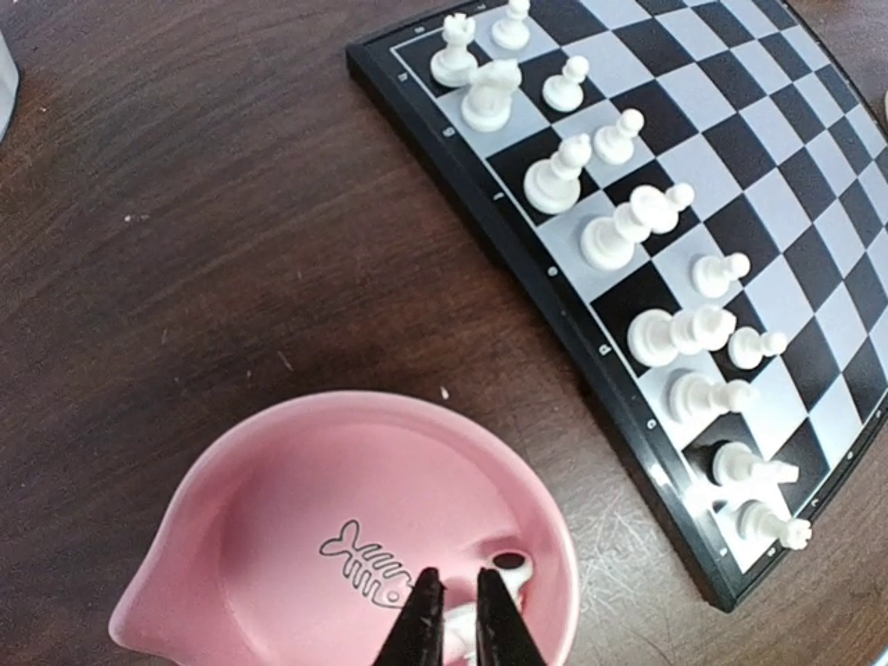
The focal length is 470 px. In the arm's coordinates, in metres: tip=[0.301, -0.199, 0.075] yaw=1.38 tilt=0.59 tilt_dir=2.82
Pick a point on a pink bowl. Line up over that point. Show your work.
Pink bowl: at (247, 579)
Spot straight below the gripper: (446, 532)
Error right in the image ≈ -0.070 m
Error up in the image ≈ -0.022 m
Image right, in the arm's axes = (cos(yaw), sin(yaw)) = (cos(1.38), sin(1.38)) = (0.190, 0.982)
Image up, in the arm's axes = (-sin(yaw), cos(yaw)) = (-0.982, 0.190)
Move = error right · image right + error up · image up = -0.070 · (0.190, 0.982) + (-0.022) · (-0.982, 0.190) = (0.008, -0.073) m
Target = tip + move = (0.301, -0.199) + (0.008, -0.073) = (0.309, -0.272) m
Distance to move = √(0.008² + (-0.073)²) = 0.073 m
Lined up before moving (within 0.02 m)? 0.073 ≥ 0.02, so no
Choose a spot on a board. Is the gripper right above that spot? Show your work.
Board: at (756, 121)
Spot straight below the gripper: (446, 532)
Error right in the image ≈ 0.146 m
Error up in the image ≈ 0.174 m
Image right, in the arm's axes = (cos(yaw), sin(yaw)) = (cos(1.38), sin(1.38)) = (0.190, 0.982)
Image up, in the arm's axes = (-sin(yaw), cos(yaw)) = (-0.982, 0.190)
Move = error right · image right + error up · image up = 0.146 · (0.190, 0.982) + 0.174 · (-0.982, 0.190) = (-0.143, 0.176) m
Target = tip + move = (0.301, -0.199) + (-0.143, 0.176) = (0.158, -0.023) m
Distance to move = √((-0.143)² + 0.176²) = 0.227 m
Lined up (within 0.02 m)? 0.227 ≥ 0.02, so no
